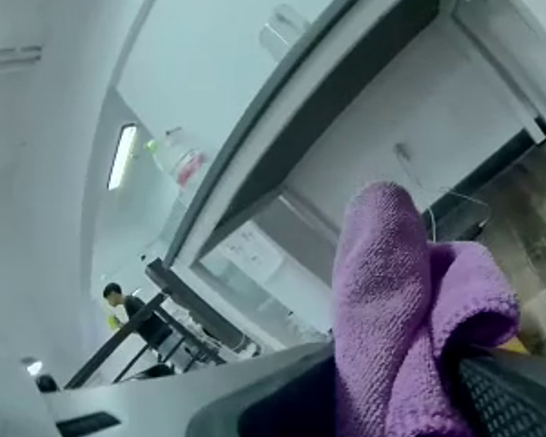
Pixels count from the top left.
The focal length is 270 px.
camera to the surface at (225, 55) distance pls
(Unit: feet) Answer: 4.6
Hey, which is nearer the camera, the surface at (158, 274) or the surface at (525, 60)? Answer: surface at (525, 60)
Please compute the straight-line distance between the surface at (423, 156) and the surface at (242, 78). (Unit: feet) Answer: 3.3
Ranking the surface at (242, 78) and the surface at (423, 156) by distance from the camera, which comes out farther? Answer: surface at (242, 78)
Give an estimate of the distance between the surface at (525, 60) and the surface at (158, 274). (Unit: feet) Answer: 9.8
